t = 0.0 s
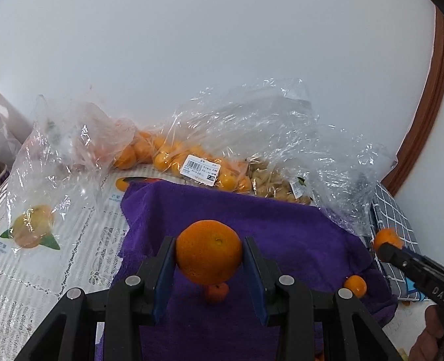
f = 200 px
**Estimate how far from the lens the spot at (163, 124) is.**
34.4 cm

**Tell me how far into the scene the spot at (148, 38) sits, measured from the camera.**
27.8 cm

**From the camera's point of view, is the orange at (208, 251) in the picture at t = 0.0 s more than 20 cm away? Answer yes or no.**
no

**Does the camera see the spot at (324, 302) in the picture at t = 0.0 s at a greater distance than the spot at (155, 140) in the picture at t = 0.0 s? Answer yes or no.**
no

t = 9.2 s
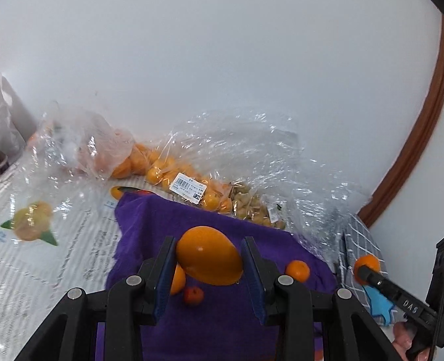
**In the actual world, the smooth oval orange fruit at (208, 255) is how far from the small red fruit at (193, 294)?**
11.6 cm

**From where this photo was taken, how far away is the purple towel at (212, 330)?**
17.4 cm

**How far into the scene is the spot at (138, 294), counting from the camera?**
6.9 cm

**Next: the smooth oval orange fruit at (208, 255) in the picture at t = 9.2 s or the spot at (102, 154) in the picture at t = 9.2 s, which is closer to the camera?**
the smooth oval orange fruit at (208, 255) in the picture at t = 9.2 s

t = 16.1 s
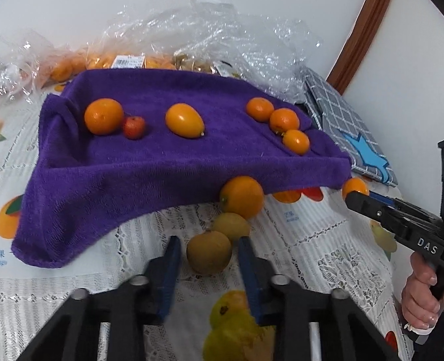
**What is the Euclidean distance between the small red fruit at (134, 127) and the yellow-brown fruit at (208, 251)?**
13.2 cm

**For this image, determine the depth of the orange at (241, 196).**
14.5 cm

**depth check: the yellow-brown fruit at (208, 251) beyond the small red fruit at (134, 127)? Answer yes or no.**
no

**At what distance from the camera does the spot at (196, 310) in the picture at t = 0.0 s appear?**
15.5 cm

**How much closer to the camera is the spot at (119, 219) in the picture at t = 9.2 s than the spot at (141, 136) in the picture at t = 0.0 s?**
8.8 cm

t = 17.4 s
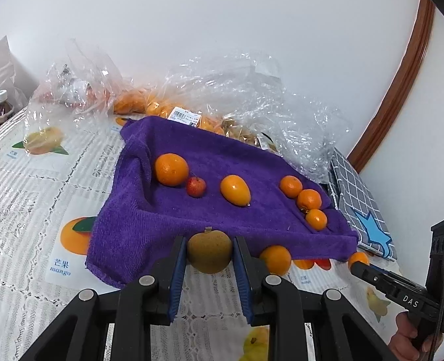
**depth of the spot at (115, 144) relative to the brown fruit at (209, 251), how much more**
14.7 cm

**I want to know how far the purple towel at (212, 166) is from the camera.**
31.2 cm

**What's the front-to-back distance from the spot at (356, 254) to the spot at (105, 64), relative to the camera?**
4.9 cm

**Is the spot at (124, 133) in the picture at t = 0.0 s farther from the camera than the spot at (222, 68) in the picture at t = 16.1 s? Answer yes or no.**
no

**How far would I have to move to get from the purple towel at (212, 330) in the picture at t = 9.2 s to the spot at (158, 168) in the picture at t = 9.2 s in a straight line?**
27.4 cm

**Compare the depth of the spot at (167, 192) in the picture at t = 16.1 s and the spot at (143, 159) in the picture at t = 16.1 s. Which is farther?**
the spot at (143, 159) in the picture at t = 16.1 s

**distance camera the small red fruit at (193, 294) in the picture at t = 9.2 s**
18.7 cm

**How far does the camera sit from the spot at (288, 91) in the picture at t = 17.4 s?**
49.4 cm

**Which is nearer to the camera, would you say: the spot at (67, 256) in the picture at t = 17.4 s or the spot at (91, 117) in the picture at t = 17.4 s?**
the spot at (67, 256) in the picture at t = 17.4 s

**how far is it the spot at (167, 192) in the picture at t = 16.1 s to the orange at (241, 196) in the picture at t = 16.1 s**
5.2 cm

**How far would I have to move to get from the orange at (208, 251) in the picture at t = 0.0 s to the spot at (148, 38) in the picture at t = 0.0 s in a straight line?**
36.1 cm

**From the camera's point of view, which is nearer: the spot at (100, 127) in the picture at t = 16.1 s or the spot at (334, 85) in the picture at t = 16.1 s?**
the spot at (100, 127) in the picture at t = 16.1 s

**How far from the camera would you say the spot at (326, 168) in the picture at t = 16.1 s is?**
21.5 cm

